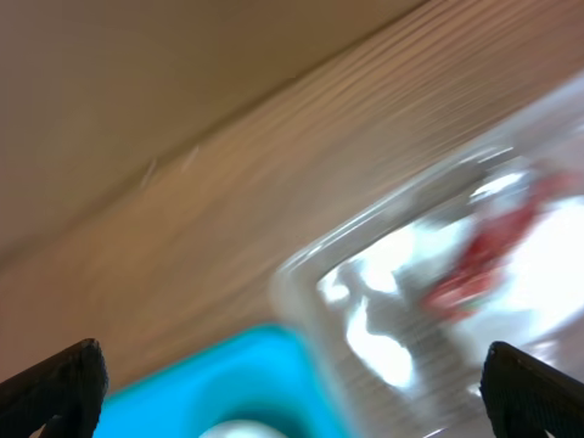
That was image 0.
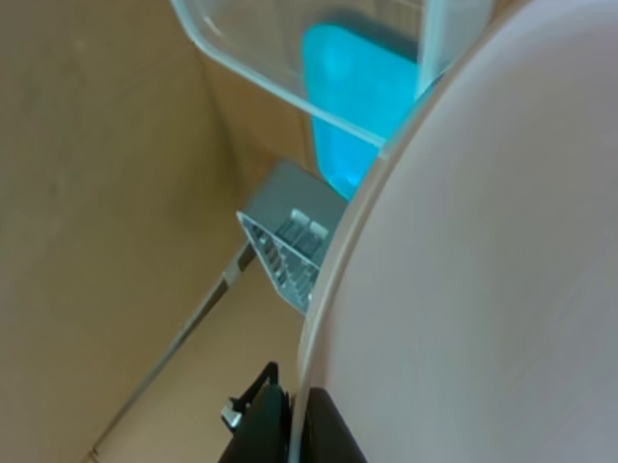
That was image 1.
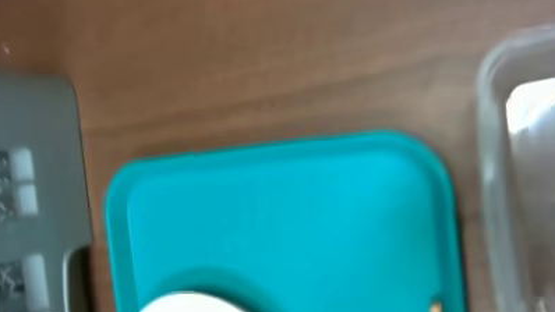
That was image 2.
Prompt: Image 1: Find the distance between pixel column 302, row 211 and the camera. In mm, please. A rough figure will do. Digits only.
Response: 716

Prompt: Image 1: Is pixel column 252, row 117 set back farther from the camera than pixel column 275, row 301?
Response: No

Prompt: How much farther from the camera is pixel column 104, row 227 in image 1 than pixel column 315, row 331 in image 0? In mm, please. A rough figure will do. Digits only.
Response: 330

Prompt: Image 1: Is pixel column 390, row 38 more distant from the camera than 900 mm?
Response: No

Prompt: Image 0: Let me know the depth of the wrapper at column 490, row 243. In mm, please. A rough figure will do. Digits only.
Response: 299

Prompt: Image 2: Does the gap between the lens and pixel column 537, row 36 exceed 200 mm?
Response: Yes

